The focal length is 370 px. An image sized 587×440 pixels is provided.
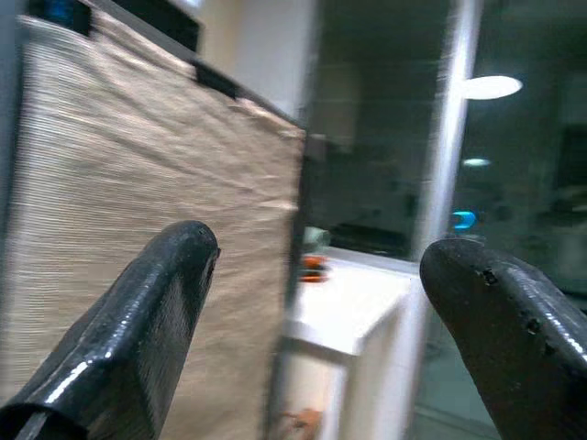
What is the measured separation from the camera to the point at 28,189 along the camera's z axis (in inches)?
8.78

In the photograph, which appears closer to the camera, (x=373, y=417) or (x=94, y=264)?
(x=94, y=264)

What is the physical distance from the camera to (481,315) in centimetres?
7.5

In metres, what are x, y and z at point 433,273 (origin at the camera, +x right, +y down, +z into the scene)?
(0.037, 0.015, 0.094)

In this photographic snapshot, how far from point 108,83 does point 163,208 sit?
0.09 metres

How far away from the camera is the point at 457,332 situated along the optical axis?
0.09 m

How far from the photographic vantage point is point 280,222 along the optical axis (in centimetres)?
45.7

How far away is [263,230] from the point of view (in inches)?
16.66

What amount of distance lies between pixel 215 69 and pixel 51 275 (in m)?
0.21

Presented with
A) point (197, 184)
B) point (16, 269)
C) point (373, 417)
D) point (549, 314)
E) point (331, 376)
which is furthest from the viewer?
point (373, 417)

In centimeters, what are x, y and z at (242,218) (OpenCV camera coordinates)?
(-4.7, 0.4, 38.3)

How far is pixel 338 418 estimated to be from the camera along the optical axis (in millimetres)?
672

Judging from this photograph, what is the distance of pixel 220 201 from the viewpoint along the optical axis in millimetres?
348

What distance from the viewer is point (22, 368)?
22.7cm

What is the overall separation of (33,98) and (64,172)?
1.77 inches

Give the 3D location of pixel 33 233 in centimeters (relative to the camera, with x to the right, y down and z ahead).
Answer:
(-15.2, 1.1, 22.5)

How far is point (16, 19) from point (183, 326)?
230mm

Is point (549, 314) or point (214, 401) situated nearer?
point (549, 314)

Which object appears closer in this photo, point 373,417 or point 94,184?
point 94,184

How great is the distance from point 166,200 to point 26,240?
0.09 meters

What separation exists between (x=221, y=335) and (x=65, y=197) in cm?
20.5

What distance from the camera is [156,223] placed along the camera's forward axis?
0.929ft

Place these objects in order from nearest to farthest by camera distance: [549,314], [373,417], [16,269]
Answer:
[549,314], [16,269], [373,417]
